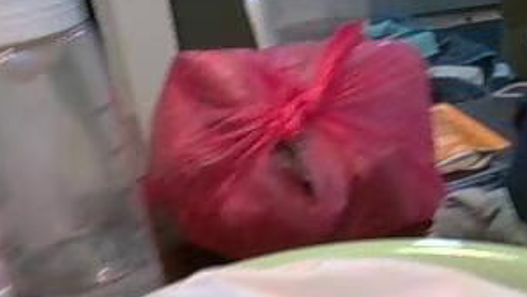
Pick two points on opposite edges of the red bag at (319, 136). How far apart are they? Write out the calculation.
True span ~ 15.7 cm
Opposite edges: (150, 158), (431, 122)
Apparent span = sqrt((431 - 150)**2 + (158 - 122)**2) = 283 px
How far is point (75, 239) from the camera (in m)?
0.28
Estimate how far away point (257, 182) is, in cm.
35.4
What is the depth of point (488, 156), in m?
0.46
